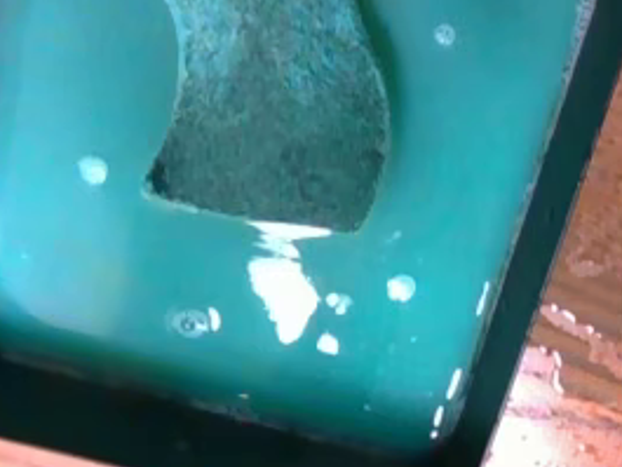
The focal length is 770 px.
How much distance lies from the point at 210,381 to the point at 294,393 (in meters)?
0.029

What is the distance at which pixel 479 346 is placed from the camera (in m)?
0.254

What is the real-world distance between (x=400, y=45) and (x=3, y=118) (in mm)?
126

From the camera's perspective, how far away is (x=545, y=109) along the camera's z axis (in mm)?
229

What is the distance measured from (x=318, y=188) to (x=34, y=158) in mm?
92

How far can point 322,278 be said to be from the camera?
25.8cm

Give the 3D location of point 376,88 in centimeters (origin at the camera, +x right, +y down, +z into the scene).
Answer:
(2.1, -4.5, 23.7)

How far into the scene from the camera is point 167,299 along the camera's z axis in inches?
10.61

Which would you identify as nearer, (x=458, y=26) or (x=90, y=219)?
(x=458, y=26)

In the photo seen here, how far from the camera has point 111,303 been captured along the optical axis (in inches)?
10.78

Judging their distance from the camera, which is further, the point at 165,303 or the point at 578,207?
the point at 165,303

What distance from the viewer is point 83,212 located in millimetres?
266

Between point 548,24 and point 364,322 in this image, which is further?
point 364,322

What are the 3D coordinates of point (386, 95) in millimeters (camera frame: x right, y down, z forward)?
(24, -43, 237)

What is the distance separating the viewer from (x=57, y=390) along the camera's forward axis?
28.2cm

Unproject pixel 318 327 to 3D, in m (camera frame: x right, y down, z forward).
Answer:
(0.003, 0.032, 0.263)

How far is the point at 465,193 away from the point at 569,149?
3.6 cm

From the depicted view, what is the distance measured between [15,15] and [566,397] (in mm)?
215

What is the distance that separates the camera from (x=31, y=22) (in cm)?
25.2

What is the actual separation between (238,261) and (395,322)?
0.056 metres

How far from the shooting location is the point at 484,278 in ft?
0.813
